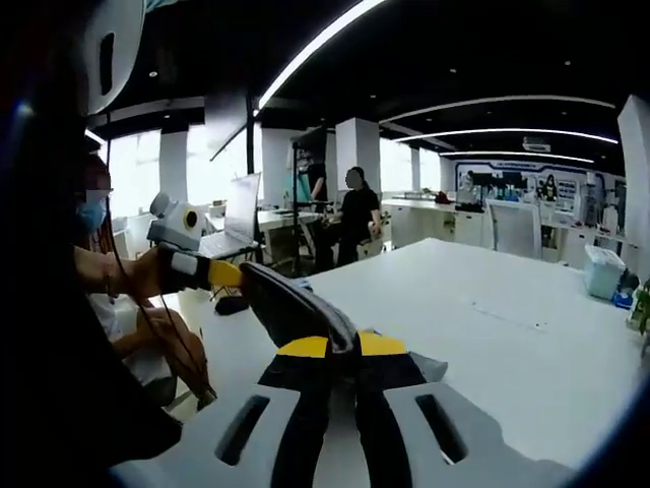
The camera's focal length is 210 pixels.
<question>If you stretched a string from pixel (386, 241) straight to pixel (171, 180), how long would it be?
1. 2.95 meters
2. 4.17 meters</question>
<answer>2</answer>
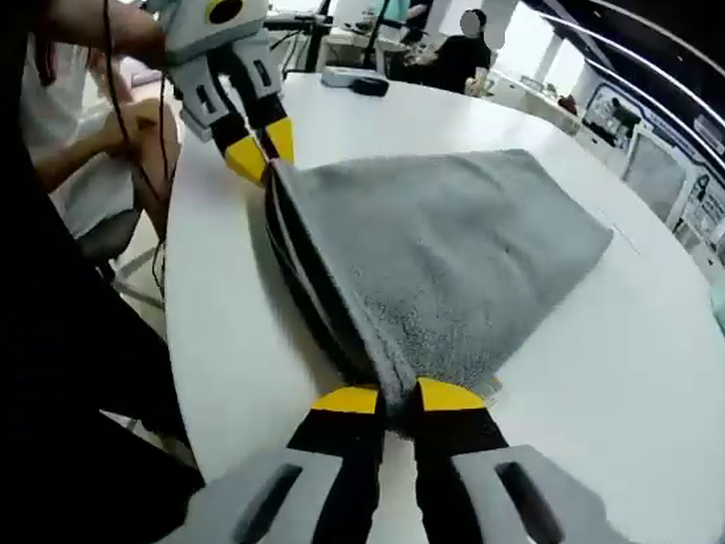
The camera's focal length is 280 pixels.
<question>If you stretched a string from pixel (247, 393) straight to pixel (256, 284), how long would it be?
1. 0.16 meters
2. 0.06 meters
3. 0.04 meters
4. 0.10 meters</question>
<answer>2</answer>
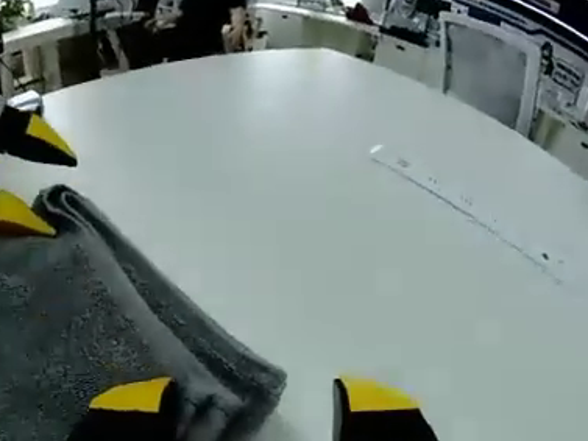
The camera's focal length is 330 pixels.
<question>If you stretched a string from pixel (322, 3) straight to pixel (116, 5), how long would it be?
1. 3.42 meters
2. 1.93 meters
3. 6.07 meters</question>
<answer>1</answer>
